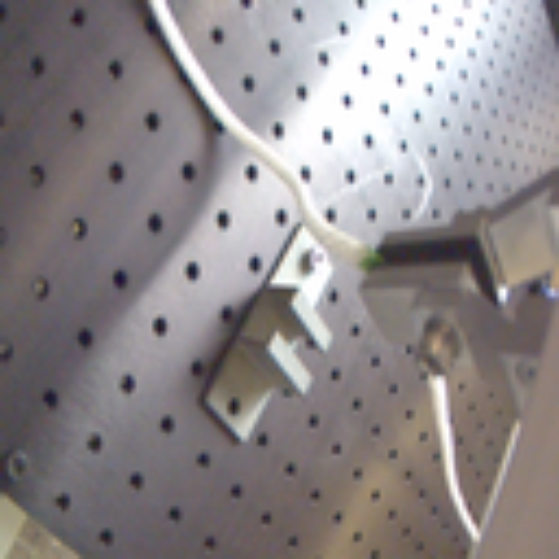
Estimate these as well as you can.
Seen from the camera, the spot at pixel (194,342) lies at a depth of 8 inches.
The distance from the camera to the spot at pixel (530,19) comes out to 17 inches.
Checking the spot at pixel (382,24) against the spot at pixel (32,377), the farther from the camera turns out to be the spot at pixel (382,24).
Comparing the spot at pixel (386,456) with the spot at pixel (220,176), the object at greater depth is the spot at pixel (386,456).
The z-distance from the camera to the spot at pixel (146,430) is 8 inches.
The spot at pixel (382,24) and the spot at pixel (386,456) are 9 inches apart.
